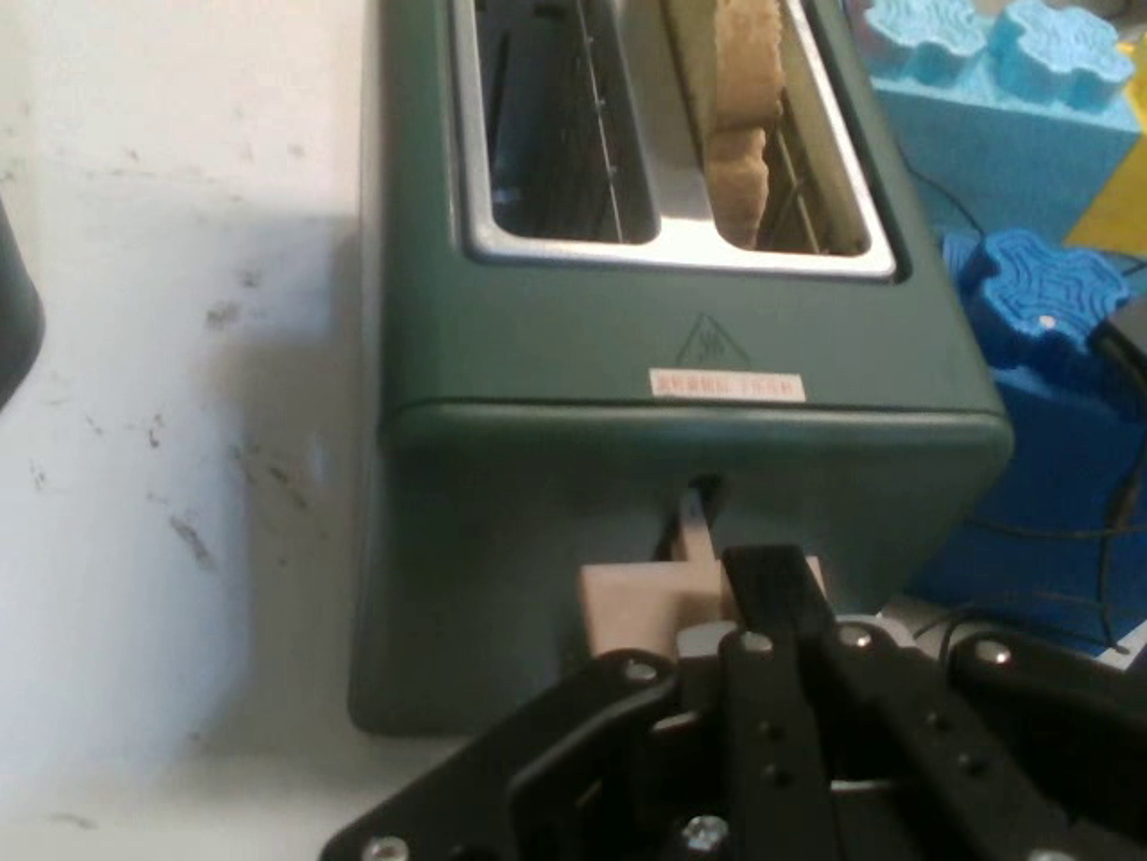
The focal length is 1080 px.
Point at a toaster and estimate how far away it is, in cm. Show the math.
Pixel: (586, 363)
Endpoints: (371, 366), (984, 366)
Span in the image = 984 - 371 = 613 px
Actual span ≈ 12.4 cm
Distance from the camera = focal length · actual span / span in the image = 1080 · 12.4 / 613 = 21.8 cm
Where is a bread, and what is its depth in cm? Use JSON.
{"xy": [726, 40], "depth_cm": 22.1}
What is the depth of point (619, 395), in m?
0.200
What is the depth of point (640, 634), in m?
0.172
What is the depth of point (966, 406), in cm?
21.5
